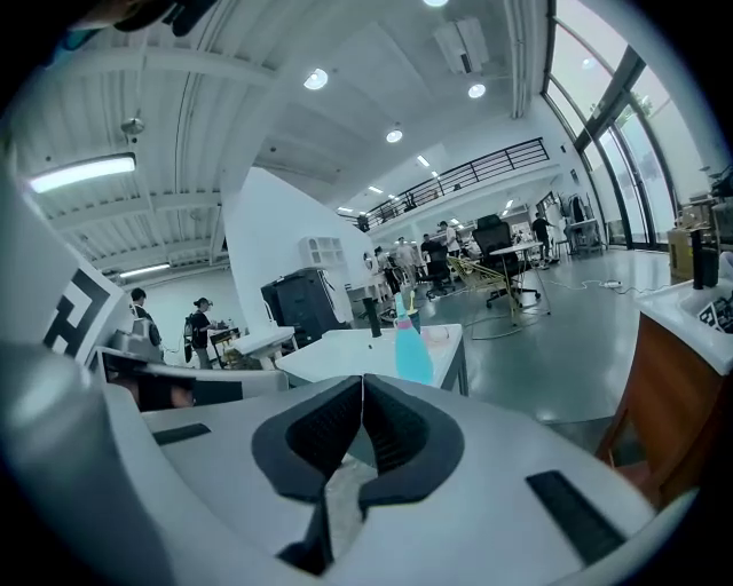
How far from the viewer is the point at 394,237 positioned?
6.094 meters

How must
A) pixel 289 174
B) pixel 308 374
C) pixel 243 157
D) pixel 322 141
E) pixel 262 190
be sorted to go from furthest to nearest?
pixel 289 174, pixel 322 141, pixel 262 190, pixel 243 157, pixel 308 374

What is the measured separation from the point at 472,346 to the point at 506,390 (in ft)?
1.867

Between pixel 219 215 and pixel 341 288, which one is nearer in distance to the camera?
pixel 219 215

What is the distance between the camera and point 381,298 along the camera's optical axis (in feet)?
14.674

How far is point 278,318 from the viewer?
82.57 inches

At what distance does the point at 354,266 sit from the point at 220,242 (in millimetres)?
3021

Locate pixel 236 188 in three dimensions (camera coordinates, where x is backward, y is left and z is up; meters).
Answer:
(-1.709, 1.638, 1.302)

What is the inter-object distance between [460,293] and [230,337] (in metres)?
3.735

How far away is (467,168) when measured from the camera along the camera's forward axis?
4.190 meters

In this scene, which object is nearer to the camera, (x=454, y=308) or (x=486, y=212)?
(x=454, y=308)

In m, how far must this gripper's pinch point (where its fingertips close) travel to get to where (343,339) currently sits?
0.753

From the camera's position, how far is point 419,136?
4.166m

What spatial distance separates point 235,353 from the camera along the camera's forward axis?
5.537 ft

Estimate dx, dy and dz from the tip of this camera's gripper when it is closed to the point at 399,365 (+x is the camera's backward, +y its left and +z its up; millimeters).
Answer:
(-250, -82, -113)

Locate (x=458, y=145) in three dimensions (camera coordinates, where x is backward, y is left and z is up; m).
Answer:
(-4.059, -2.923, 4.515)

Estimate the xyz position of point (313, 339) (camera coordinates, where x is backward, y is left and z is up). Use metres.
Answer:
(-1.869, 0.586, -0.557)

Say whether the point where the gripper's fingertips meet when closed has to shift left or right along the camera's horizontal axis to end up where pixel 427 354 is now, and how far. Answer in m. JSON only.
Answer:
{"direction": "right", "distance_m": 0.139}

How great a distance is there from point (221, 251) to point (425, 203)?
5903 mm

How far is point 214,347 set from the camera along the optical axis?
211.4 cm

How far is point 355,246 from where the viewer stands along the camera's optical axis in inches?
174.40

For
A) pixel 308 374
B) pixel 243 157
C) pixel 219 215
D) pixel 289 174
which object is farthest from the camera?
pixel 289 174

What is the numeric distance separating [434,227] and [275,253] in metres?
4.960

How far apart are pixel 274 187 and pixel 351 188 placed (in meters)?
3.892

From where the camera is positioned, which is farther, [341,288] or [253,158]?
[341,288]

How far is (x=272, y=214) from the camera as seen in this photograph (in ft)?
9.244

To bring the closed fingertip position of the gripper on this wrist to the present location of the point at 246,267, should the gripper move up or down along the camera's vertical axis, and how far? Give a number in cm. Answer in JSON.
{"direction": "up", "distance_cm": 33.0}
